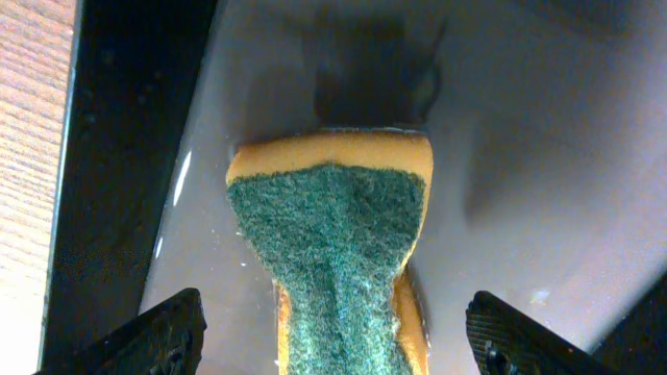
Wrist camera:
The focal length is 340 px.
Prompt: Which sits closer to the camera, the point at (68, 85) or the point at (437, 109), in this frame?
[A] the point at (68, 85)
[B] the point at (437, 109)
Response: [A] the point at (68, 85)

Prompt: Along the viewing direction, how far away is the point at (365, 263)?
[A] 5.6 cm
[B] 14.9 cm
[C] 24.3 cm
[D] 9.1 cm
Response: [D] 9.1 cm

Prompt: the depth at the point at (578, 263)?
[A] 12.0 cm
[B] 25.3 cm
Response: [A] 12.0 cm

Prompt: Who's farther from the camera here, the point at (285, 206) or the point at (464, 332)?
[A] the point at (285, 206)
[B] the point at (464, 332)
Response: [B] the point at (464, 332)

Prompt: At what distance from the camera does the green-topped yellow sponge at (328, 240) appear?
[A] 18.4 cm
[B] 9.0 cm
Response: [B] 9.0 cm

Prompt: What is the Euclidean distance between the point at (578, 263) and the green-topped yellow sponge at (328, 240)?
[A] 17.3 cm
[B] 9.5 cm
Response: [B] 9.5 cm

